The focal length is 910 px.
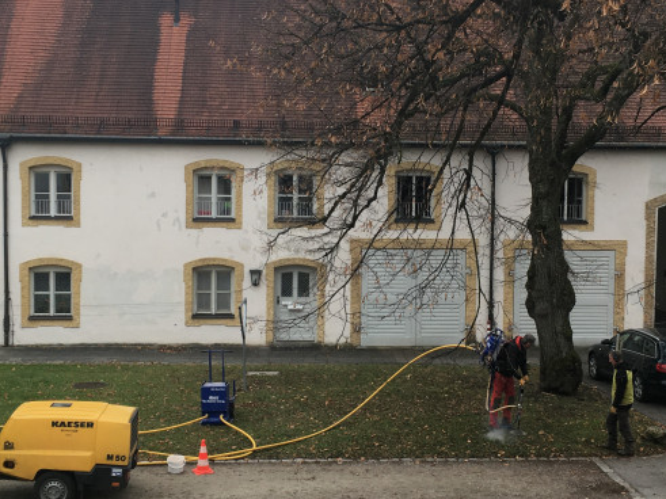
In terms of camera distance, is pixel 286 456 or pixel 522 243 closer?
pixel 286 456

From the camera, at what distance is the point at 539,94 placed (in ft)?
43.6

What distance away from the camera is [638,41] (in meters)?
10.2

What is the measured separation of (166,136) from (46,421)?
47.2ft

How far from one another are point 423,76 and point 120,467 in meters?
6.25

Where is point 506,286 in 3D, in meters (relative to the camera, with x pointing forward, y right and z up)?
(26.01, 5.01, -1.07)

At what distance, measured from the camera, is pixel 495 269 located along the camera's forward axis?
2597cm

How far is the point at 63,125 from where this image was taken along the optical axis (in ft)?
82.2

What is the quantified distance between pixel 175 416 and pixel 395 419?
401 centimetres

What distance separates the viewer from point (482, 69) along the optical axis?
49.9 feet

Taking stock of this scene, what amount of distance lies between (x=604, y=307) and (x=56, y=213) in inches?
625

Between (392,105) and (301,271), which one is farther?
(301,271)

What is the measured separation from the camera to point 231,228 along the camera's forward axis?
25.5 m

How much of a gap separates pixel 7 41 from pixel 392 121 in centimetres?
1887

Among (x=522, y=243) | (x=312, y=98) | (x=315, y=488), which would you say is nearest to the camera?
(x=315, y=488)

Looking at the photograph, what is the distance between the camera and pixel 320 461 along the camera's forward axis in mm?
14022

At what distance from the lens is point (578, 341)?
26.4 metres

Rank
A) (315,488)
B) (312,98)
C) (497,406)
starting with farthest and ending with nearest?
1. (312,98)
2. (497,406)
3. (315,488)

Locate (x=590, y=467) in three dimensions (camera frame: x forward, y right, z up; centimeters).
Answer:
(1371, 392, -331)

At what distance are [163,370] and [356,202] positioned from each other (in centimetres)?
1076

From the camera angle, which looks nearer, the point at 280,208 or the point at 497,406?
the point at 497,406

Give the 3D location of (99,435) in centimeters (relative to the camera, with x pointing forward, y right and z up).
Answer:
(1160, -295, -236)

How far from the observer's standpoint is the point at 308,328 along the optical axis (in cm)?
2601
